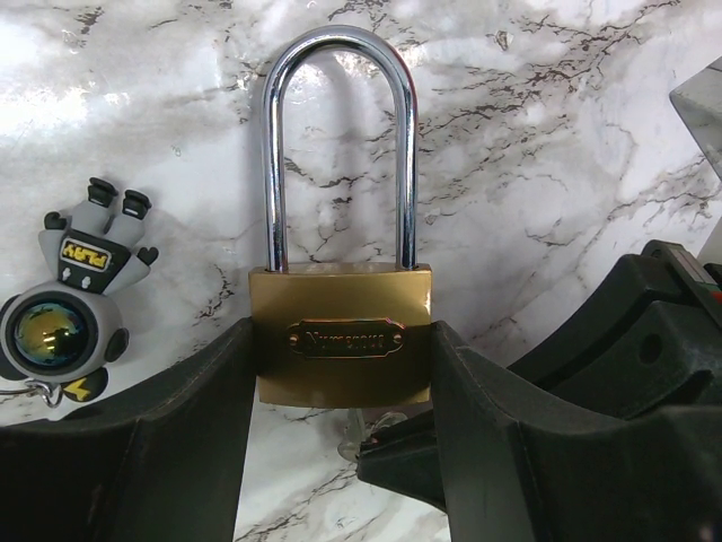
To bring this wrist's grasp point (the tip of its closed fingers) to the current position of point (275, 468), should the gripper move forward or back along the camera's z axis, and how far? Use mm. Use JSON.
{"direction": "forward", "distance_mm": 25}

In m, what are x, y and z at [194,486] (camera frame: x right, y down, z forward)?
(-0.034, 0.042, 0.087)

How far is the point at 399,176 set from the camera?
0.139 meters

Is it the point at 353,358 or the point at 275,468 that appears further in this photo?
the point at 275,468

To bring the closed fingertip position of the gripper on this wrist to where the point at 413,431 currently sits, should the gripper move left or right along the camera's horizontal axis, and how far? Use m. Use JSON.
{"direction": "right", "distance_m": 0.024}

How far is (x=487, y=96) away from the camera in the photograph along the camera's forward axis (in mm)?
165

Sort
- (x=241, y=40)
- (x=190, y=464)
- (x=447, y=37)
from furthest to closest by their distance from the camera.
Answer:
(x=447, y=37)
(x=241, y=40)
(x=190, y=464)

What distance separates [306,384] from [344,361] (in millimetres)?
15

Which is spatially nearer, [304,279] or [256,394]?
[304,279]

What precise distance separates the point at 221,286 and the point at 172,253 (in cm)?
1.9

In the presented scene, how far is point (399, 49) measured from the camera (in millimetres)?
147

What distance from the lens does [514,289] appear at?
19.8 centimetres

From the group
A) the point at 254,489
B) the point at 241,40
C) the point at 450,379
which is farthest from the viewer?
the point at 254,489

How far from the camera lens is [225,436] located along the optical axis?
4.15 inches

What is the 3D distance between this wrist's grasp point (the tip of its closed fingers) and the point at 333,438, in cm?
5.8

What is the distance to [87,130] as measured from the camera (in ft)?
0.390

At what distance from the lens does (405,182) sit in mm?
139

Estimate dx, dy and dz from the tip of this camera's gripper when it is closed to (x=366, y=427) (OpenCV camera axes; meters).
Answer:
(0.007, 0.042, 0.028)

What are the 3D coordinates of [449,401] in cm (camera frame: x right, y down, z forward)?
(2.1, 3.0, 10.7)

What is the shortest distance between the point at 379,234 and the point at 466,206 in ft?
0.127

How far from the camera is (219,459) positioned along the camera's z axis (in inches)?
4.01

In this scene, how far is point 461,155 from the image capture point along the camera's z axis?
167 mm

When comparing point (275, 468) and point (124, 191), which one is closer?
point (124, 191)

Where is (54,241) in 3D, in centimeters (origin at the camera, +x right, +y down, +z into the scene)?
(-8.1, -0.9, 11.5)

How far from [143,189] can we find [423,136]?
0.310ft

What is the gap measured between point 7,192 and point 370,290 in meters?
0.102
